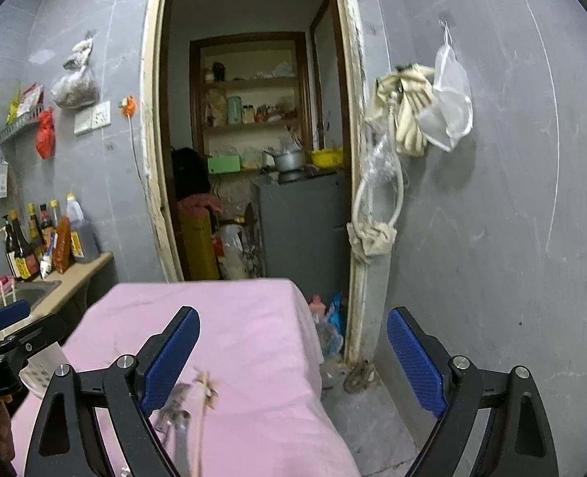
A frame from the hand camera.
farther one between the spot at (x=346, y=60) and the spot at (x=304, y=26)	spot at (x=304, y=26)
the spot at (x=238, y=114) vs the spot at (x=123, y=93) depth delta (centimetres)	122.4
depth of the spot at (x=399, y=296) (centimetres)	85.9
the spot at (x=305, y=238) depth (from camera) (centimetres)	125.3
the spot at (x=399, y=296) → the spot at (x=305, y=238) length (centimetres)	56.1
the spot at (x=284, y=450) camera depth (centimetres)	19.5
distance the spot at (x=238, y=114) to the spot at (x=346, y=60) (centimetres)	131.9
